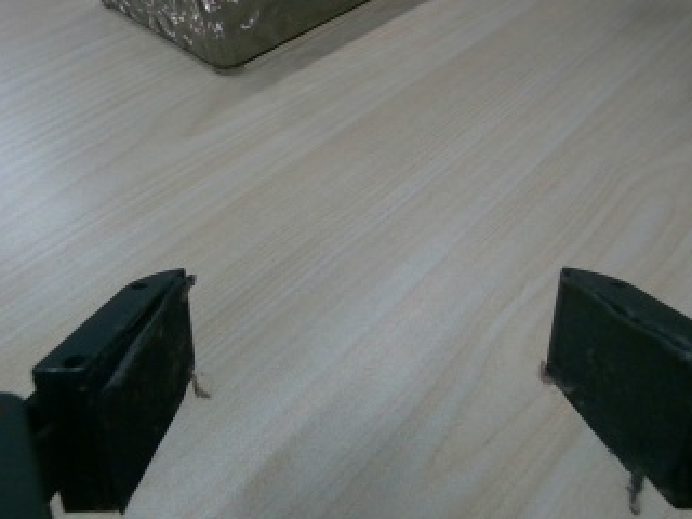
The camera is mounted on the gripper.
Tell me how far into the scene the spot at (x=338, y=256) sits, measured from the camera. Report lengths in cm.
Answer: roughly 17.5 centimetres
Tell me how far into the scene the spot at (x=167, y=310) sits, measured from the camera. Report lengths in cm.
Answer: roughly 8.5 centimetres
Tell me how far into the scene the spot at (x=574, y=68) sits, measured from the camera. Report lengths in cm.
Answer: roughly 25.5 centimetres
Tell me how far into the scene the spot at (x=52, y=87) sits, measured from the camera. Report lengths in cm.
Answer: roughly 25.3 centimetres
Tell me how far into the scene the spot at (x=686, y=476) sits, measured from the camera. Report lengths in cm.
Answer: roughly 6.6 centimetres
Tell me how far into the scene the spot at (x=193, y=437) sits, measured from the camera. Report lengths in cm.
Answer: roughly 13.3 centimetres
